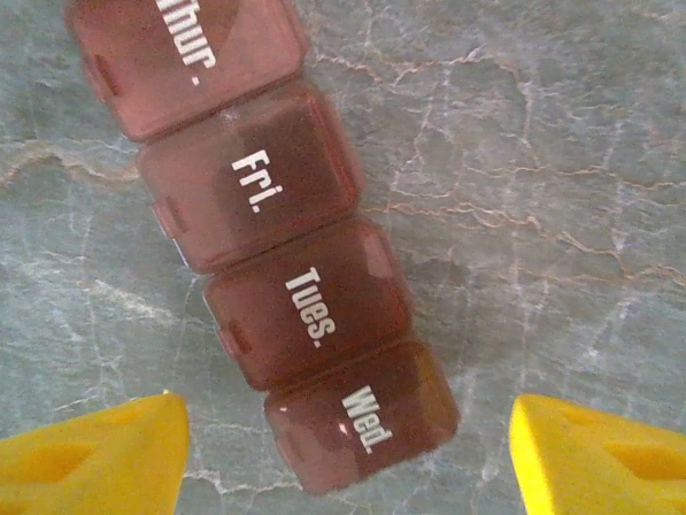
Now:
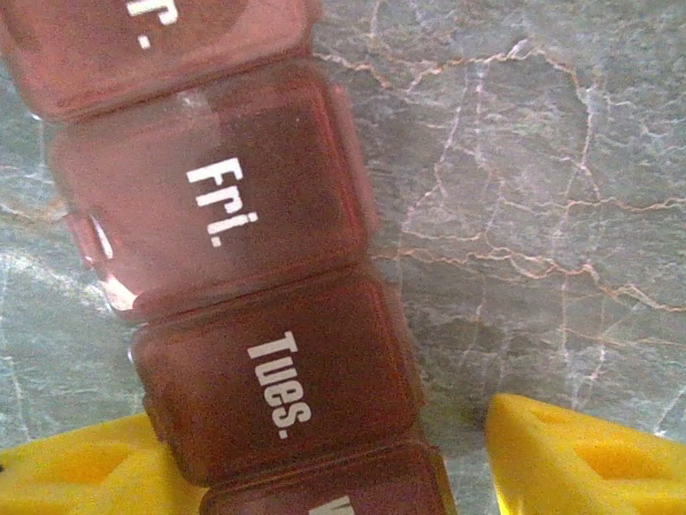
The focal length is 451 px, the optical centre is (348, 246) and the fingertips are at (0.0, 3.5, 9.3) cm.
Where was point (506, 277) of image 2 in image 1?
[470, 226]
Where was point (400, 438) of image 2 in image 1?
[402, 338]
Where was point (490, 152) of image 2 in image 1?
[455, 130]
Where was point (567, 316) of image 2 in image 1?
[517, 257]
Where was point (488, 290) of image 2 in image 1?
[457, 236]
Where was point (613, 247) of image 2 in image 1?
[550, 203]
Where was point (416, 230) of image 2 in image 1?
[401, 189]
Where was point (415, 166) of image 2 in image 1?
[400, 140]
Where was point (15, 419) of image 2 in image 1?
[89, 339]
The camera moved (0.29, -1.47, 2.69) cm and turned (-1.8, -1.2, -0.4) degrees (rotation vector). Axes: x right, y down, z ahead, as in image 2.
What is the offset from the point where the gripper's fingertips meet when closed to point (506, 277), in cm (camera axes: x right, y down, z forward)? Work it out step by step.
In image 1: (470, 226)
Lens distortion: small
With the camera's turn undone = (470, 226) rotated by (1.8, 1.2, 0.4) degrees = (481, 213)
Parallax in y = 213 - 277 = -64 px
Pixels from centre = 213 - 246 = -33 px
Depth = (focal length * move down - pixels from centre * move ahead) / parallax = (451 * (-1.47) - (-33) * 2.69) / (-64) = (-662.97 - (-88.77)) / (-64) = -574.2 / (-64) = 9.0 cm
Right of the camera = (x - centre x) * depth / focal length = (506 - 348) * 9.0 / 451 = 3.2 cm
Down from the camera = (y - centre y) * depth / focal length = (277 - 246) * 9.0 / 451 = 0.6 cm
Offset = (right, down, depth) - fingertips = (3.2, 0.6, 9.0) - (0.0, 3.5, 9.3) = (3.2, -2.9, -0.3) cm
Between the fingers? no
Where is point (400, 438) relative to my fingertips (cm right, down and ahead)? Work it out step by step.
In image 1: (402, 338)
Lens distortion: small
With the camera's turn undone = (402, 338) rotated by (1.8, 1.2, 0.4) degrees = (411, 324)
Parallax in y = 324 - 438 = -114 px
Pixels from centre = 324 - 246 = 78 px
Depth = (focal length * move down - pixels from centre * move ahead) / parallax = (451 * (-1.47) - 78 * 2.69) / (-114) = (-662.97 - 209.82) / (-114) = -872.79 / (-114) = 7.7 cm
Right of the camera = (x - centre x) * depth / focal length = (400 - 348) * 7.7 / 451 = 0.9 cm
Down from the camera = (y - centre y) * depth / focal length = (438 - 246) * 7.7 / 451 = 3.3 cm
Offset = (right, down, depth) - fingertips = (0.9, 3.3, 7.7) - (0.0, 3.5, 9.3) = (0.9, -0.2, -1.6) cm
Between the fingers? yes
